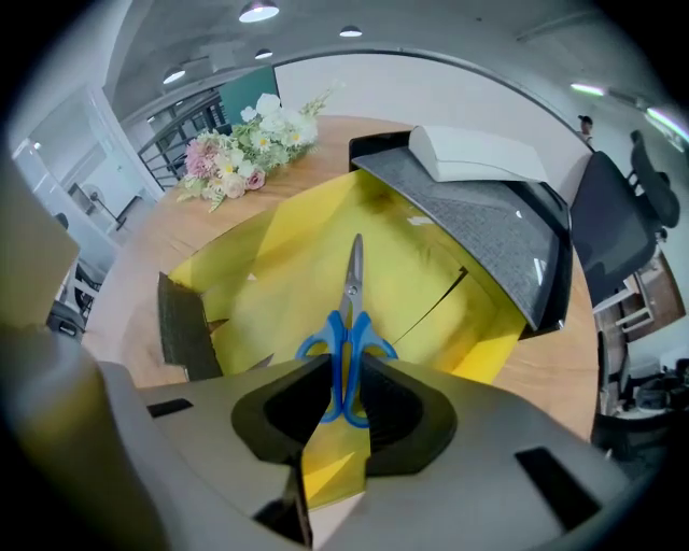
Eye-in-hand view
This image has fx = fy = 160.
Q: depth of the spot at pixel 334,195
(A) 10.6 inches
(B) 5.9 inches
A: (B) 5.9 inches
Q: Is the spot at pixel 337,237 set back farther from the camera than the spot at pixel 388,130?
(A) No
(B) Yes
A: (A) No
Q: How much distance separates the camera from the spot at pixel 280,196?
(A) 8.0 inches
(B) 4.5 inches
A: (A) 8.0 inches
